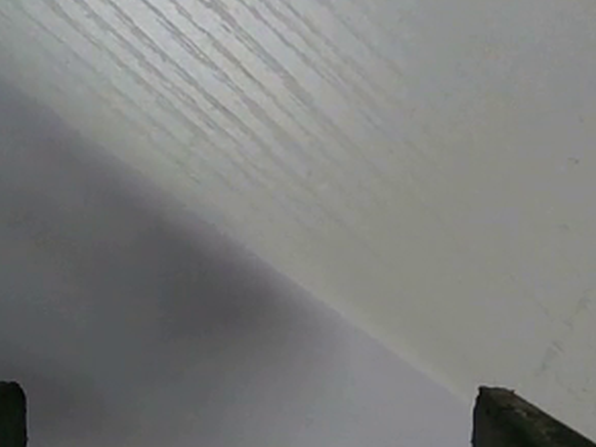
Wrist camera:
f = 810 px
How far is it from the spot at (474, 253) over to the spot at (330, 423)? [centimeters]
~6.2 centimeters
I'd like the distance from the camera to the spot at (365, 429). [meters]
Roughly 0.229 meters.
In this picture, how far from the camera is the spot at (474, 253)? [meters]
0.226 meters, roughly.
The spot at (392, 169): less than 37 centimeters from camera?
Yes
